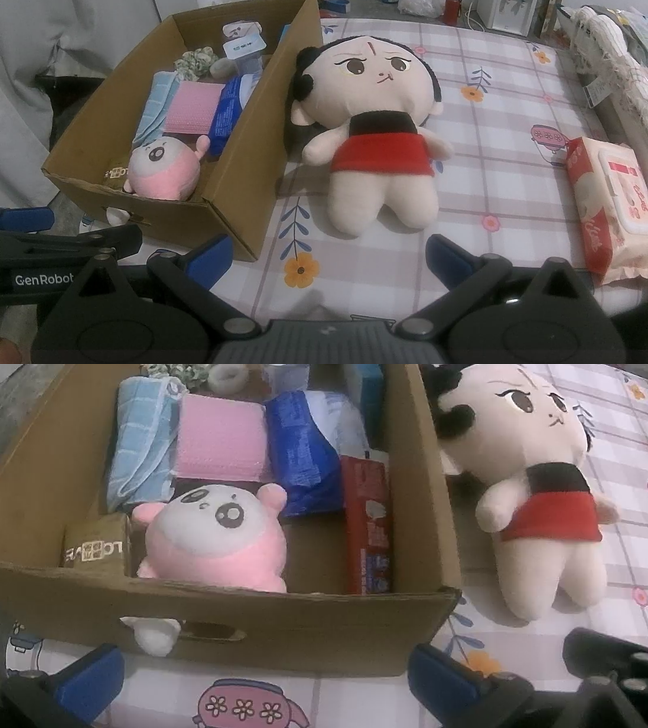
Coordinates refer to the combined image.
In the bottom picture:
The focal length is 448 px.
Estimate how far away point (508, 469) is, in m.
0.291
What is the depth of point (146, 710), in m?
0.284
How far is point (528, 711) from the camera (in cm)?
8.0
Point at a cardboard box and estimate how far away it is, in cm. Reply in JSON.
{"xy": [431, 473], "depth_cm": 23.8}
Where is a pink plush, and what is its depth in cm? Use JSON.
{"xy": [212, 539], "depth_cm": 26.6}
